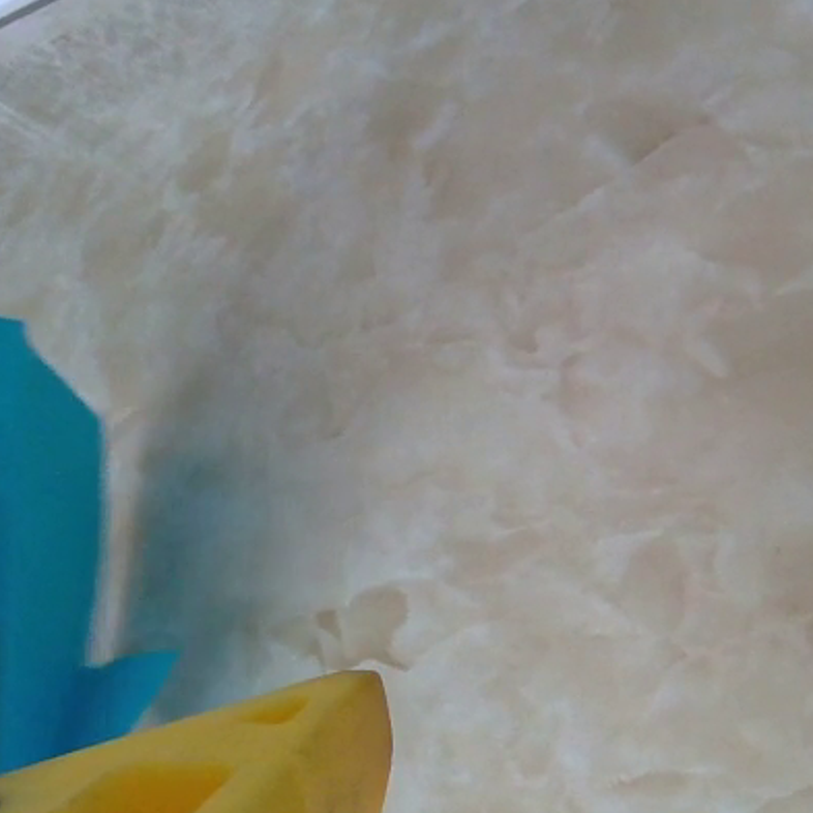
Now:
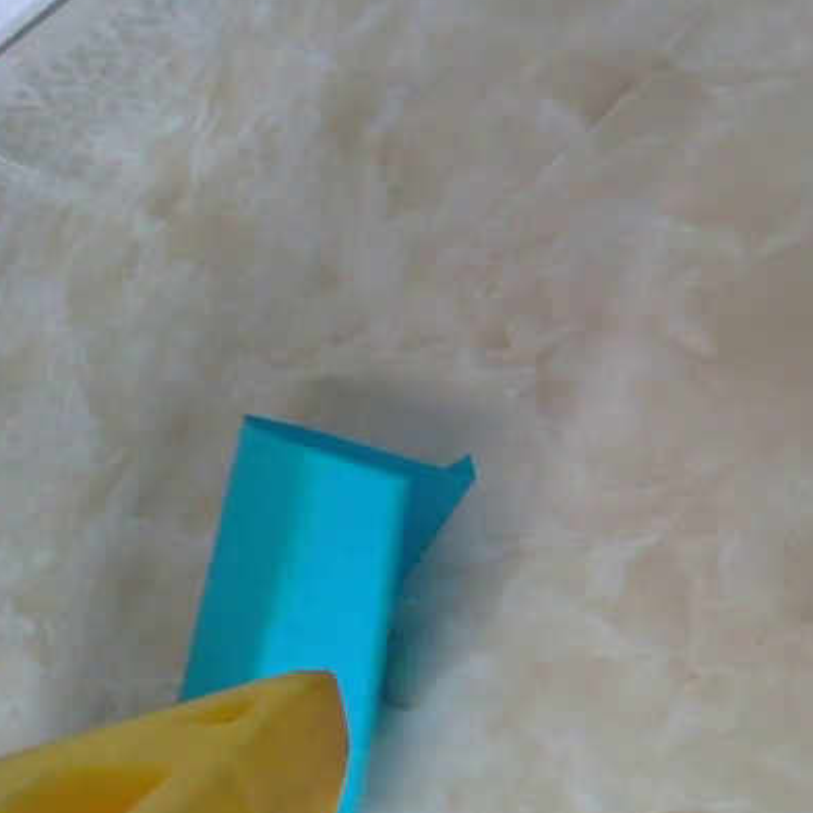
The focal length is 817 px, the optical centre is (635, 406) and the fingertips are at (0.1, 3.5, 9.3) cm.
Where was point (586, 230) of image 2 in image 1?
[619, 255]
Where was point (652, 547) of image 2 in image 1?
[655, 540]
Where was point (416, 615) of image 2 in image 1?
[423, 585]
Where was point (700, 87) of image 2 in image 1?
[735, 145]
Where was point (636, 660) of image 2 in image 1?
[631, 639]
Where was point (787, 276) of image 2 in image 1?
[798, 316]
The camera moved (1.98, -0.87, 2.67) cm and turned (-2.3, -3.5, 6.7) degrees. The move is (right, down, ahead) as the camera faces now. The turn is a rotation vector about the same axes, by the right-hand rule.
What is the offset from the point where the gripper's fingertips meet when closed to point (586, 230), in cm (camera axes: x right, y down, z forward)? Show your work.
Same point in image 1: (619, 255)
Lens distortion: small
With the camera's turn undone = (619, 255) rotated by (2.3, 3.5, -6.7) degrees = (649, 221)
Disparity in x = 649 - 586 = 63 px
Pixels from centre = 649 - 635 = 14 px
Depth = (focal length * move right - pixels from centre * move ahead) / disparity = (817 * 1.98 - 14 * 2.67) / 63 = (1617.66 - 37.38) / 63 = 1580.28 / 63 = 25.1 cm
Right of the camera = (x - centre x) * depth / focal length = (586 - 635) * 25.1 / 817 = -1.5 cm
Down from the camera = (y - centre y) * depth / focal length = (230 - 406) * 25.1 / 817 = -5.4 cm
From the fingertips = (right, down, depth) - fingertips = (-1.5, -5.4, 25.1) - (0.1, 3.5, 9.3) = (-1.6, -8.9, 15.8) cm
If I closed now, would that point be between the fingertips? no
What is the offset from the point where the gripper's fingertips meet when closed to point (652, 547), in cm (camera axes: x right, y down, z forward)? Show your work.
Same point in image 1: (655, 540)
Lens distortion: small
With the camera's turn undone = (655, 540) rotated by (2.3, 3.5, -6.7) degrees = (718, 501)
Disparity in x = 718 - 652 = 66 px
Pixels from centre = 718 - 635 = 83 px
Depth = (focal length * move right - pixels from centre * move ahead) / disparity = (817 * 1.98 - 83 * 2.67) / 66 = (1617.66 - 221.61) / 66 = 1396.05 / 66 = 21.2 cm
Right of the camera = (x - centre x) * depth / focal length = (652 - 635) * 21.2 / 817 = 0.4 cm
Down from the camera = (y - centre y) * depth / focal length = (547 - 406) * 21.2 / 817 = 3.7 cm
From the fingertips = (right, down, depth) - fingertips = (0.4, 3.7, 21.2) - (0.1, 3.5, 9.3) = (0.3, 0.2, 11.9) cm
If I closed now, would that point be between the fingertips? no
